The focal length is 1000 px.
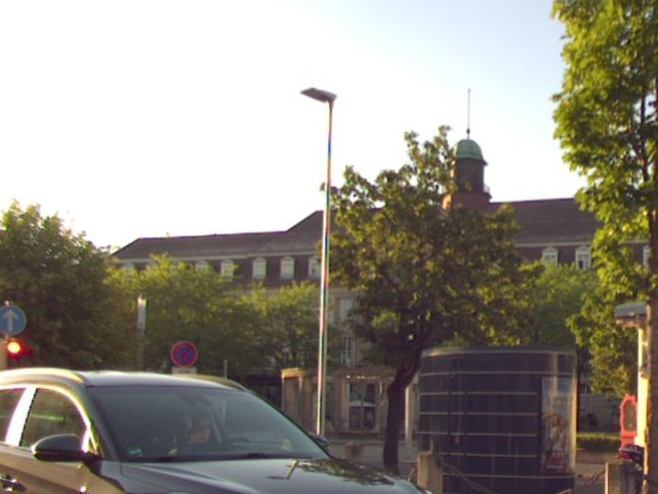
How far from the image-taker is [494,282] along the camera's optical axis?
894 inches

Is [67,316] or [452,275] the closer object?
[452,275]

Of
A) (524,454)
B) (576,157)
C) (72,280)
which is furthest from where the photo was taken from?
(72,280)

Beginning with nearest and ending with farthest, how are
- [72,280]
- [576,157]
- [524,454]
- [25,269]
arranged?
[576,157] < [524,454] < [72,280] < [25,269]

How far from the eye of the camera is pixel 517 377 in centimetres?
1758

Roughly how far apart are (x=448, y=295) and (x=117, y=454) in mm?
19421

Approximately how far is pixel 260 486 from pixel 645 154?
7349 millimetres

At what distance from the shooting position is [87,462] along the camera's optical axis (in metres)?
5.59

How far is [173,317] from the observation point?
3075 inches

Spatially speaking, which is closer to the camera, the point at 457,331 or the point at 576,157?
the point at 576,157

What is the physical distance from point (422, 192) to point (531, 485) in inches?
309

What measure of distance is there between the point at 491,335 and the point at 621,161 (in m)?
13.7

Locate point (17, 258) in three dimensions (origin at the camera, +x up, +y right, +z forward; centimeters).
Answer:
(-41, -894, 3076)

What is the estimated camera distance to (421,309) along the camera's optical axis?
2160 cm

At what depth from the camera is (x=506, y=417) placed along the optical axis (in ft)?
57.4

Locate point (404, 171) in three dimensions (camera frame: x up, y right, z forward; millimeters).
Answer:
(1720, 1827, 24138)

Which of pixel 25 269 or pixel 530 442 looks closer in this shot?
pixel 530 442

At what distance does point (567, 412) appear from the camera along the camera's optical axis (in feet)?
57.8

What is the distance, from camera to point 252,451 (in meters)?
5.65

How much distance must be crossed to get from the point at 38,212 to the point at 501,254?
49.9ft

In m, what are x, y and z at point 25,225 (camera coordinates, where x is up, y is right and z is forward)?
(0.50, -8.64, 30.57)

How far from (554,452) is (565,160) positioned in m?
7.81

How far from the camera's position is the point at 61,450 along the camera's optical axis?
5.54m
